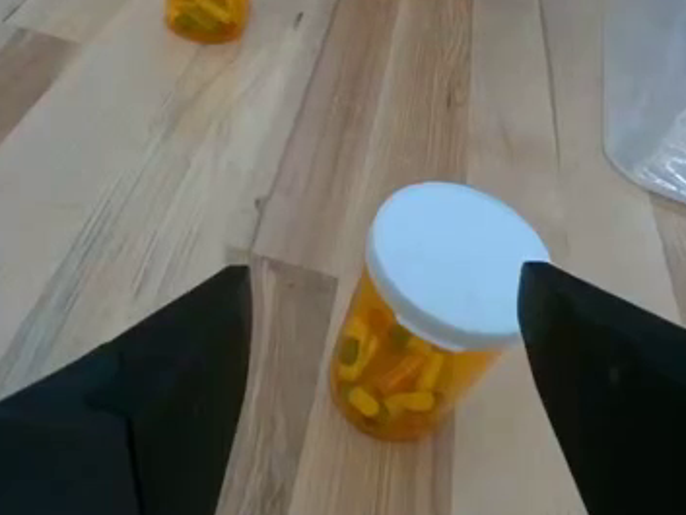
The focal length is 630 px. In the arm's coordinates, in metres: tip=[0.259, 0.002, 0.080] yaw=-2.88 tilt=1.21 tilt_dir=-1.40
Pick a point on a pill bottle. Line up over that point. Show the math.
Pill bottle: pixel (432, 323)
Where the gripper would land: (293, 505)
Gap right in the image ≈ 0.019 m
Gap up in the image ≈ 0.016 m
Image right, in the arm's axes = (cos(yaw), sin(yaw)) = (cos(-2.88), sin(-2.88)) = (-0.966, -0.259)
Image up, in the arm's axes = (-sin(yaw), cos(yaw)) = (0.259, -0.966)
Move = gap right × image right + gap up × image up = 0.019 × (-0.966, -0.259) + 0.016 × (0.259, -0.966) = (-0.014, -0.020) m
New position = tip + move = (0.259, 0.002) + (-0.014, -0.020) = (0.245, -0.018) m
Length of the move = √((-0.014)² + (-0.020)²) = 0.024 m
Lined up already (within 0.02 m)? 0.024 ≥ 0.02, so no
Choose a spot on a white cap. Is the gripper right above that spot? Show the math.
White cap: pixel (453, 243)
Where the gripper would land: (293, 505)
Gap right in the image ≈ 0.026 m
Gap up in the image ≈ 0.038 m
Image right, in the arm's axes = (cos(yaw), sin(yaw)) = (cos(-2.88), sin(-2.88)) = (-0.966, -0.259)
Image up, in the arm's axes = (-sin(yaw), cos(yaw)) = (0.259, -0.966)
Move = gap right × image right + gap up × image up = 0.026 × (-0.966, -0.259) + 0.038 × (0.259, -0.966) = (-0.015, -0.043) m
New position = tip + move = (0.259, 0.002) + (-0.015, -0.043) = (0.244, -0.041) m
Length of the move = √((-0.015)² + (-0.043)²) = 0.046 m
Lined up (within 0.02 m)? 0.046 ≥ 0.02, so no
